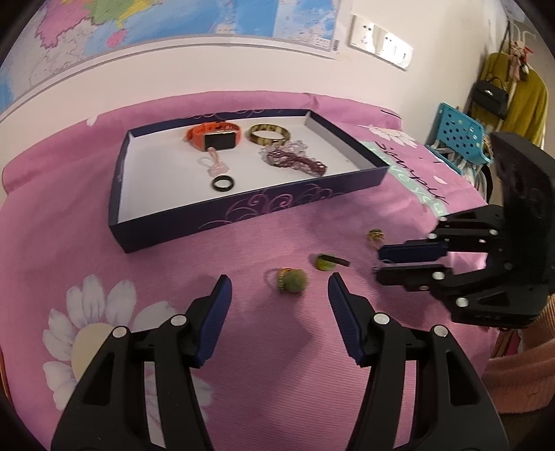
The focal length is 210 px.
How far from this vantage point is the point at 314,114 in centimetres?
33.2

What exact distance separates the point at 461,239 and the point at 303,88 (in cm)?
41.1

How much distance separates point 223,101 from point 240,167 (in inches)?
7.37

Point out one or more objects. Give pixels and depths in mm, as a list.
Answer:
- purple box (242, 215): 174 mm
- pink charm (217, 167): 218 mm

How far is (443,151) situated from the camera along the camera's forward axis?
2.223ft

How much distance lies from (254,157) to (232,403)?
0.24 metres

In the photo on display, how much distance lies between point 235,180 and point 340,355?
183 mm

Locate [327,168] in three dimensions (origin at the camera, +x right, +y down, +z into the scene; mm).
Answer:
(61, -70, 259)

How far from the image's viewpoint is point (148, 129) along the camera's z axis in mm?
230

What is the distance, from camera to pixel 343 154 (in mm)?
297

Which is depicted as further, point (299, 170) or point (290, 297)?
point (299, 170)

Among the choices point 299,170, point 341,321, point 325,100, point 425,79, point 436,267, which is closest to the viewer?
point 341,321

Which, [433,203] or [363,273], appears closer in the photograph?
[363,273]

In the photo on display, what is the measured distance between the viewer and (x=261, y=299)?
0.14m

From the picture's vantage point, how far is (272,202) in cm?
18.0

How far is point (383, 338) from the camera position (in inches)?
2.53

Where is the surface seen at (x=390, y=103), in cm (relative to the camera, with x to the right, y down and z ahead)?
(33.6, -36.8, 50.8)

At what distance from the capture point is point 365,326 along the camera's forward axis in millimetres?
74
